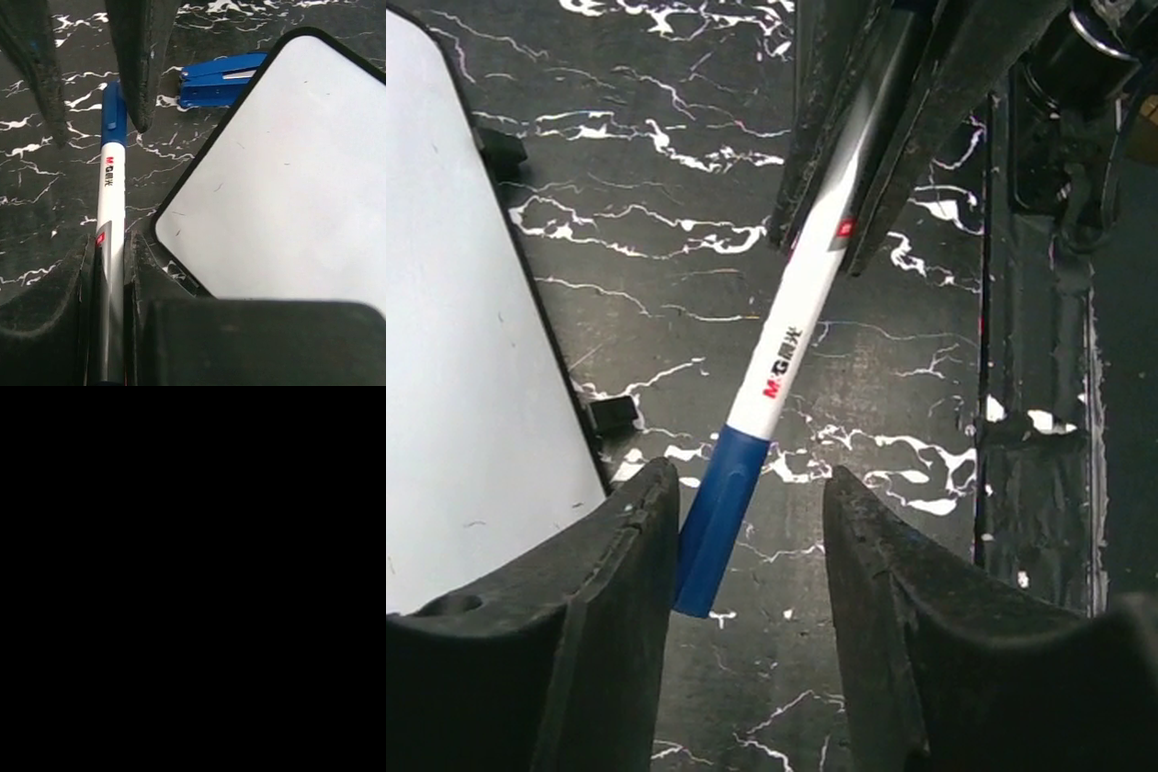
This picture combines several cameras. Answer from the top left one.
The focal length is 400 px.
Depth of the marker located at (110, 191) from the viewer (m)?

0.144 m

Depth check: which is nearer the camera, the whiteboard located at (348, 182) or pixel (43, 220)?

The whiteboard located at (348, 182)

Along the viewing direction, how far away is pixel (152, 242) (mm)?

377 mm

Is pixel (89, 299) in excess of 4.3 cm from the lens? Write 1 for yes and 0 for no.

1

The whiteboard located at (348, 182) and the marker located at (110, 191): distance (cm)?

17.6 cm

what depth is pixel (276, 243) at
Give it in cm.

30.2 cm

